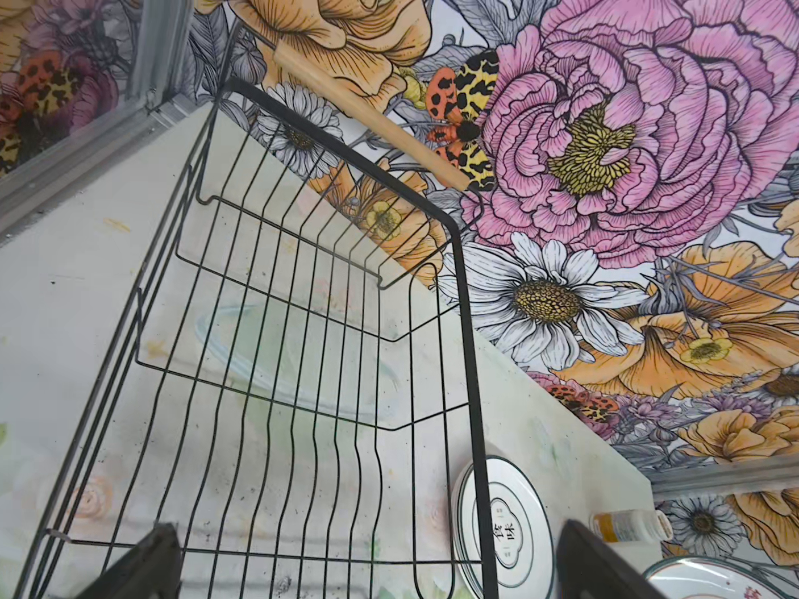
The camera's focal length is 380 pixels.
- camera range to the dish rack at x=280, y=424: 418 millimeters.
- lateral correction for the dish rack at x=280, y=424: Left.
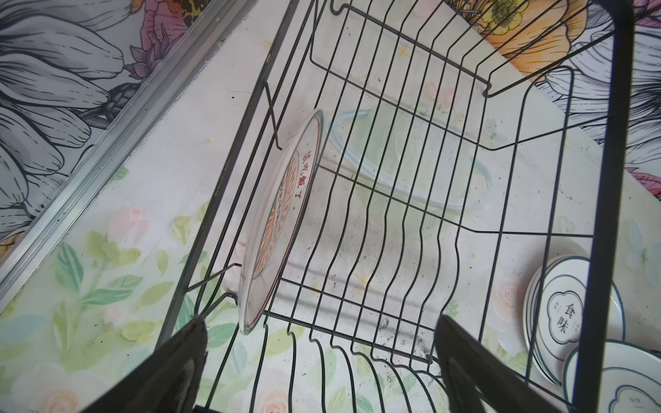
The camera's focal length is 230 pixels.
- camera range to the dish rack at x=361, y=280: 305 millimeters.
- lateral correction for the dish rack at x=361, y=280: Right.
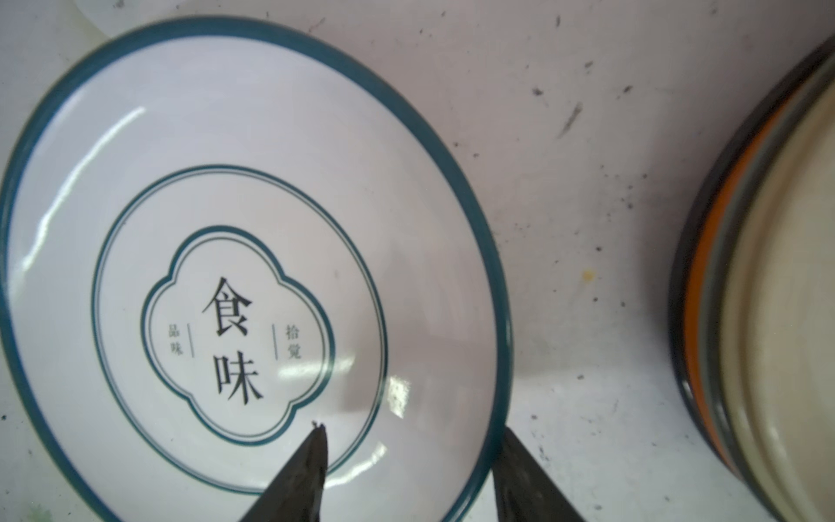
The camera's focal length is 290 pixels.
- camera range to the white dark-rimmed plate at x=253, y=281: 104 millimeters.
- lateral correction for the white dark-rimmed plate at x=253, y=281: Left.
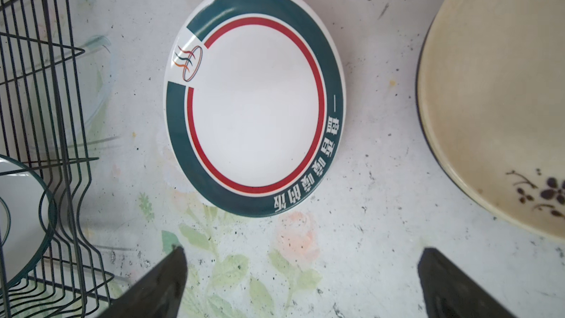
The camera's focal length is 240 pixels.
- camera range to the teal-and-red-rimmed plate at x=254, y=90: 204 millimeters.
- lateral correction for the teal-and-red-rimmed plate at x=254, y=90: Left.
